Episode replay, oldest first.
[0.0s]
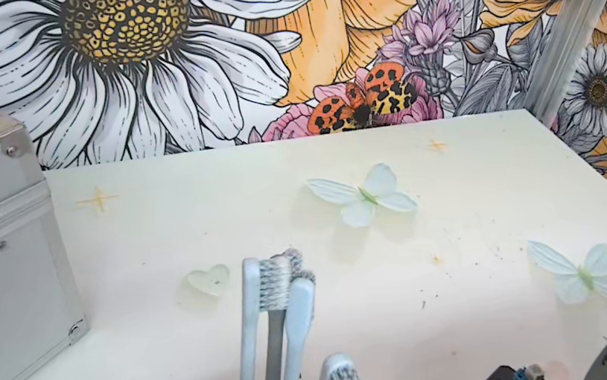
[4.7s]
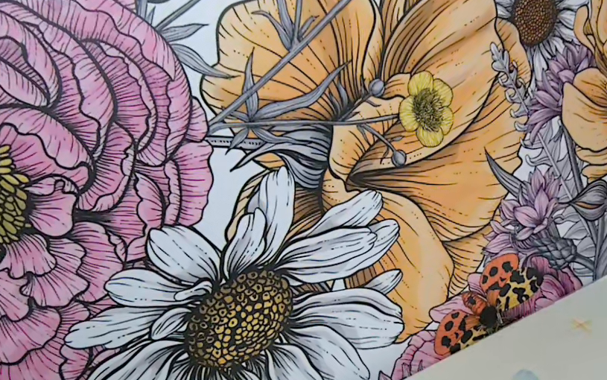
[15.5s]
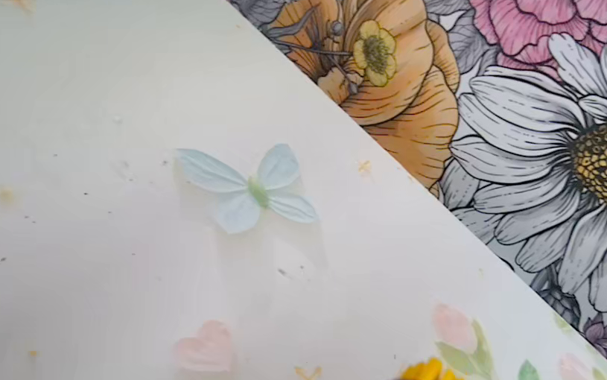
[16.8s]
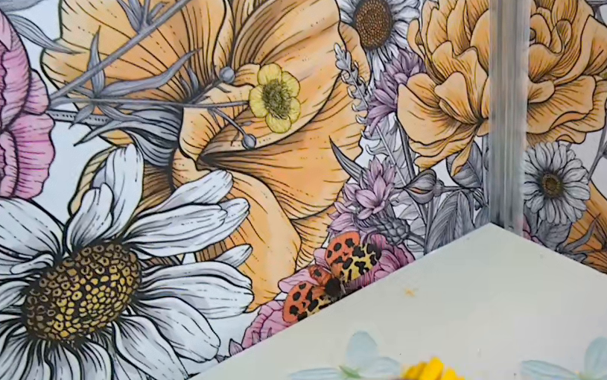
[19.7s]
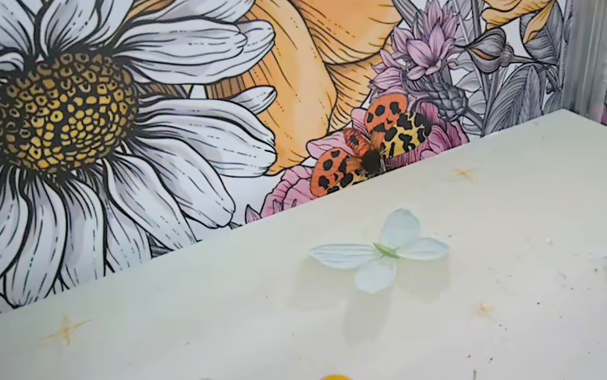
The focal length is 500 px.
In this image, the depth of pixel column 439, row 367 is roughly 31.2 centimetres.
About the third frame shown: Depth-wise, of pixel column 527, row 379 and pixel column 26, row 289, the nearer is pixel column 26, row 289.
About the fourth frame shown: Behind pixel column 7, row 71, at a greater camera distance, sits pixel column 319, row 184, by 15.5 centimetres.
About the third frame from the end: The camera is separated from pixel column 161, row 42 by 51.3 centimetres.
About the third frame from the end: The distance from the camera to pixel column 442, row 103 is 54.6 centimetres.
